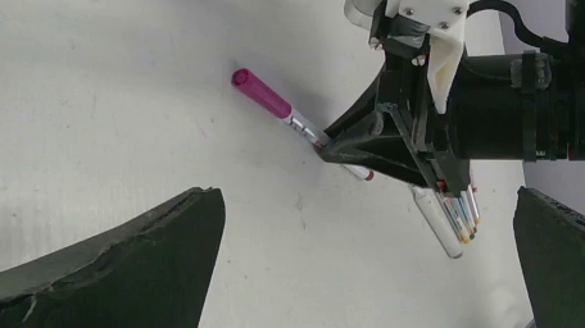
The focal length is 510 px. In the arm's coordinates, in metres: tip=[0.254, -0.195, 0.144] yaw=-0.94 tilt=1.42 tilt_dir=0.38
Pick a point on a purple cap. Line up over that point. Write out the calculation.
Purple cap: at (243, 78)
Going straight down, the gripper lands at: (112, 239)
Offset right in the image ≈ 0.054 m
Offset up in the image ≈ 0.102 m
Image right, in the arm's axes = (cos(yaw), sin(yaw)) = (cos(-0.94), sin(-0.94)) = (0.590, -0.808)
Image up, in the arm's axes = (-sin(yaw), cos(yaw)) = (0.808, 0.590)
Move = offset right * image right + offset up * image up = 0.054 * (0.590, -0.808) + 0.102 * (0.808, 0.590) = (0.114, 0.017) m
Goal = tip + move = (0.254, -0.195) + (0.114, 0.017) = (0.368, -0.178) m
Distance to move = sqrt(0.114^2 + 0.017^2) = 0.115 m
Lined up to begin with (within 0.02 m)? 0.115 >= 0.02, so no
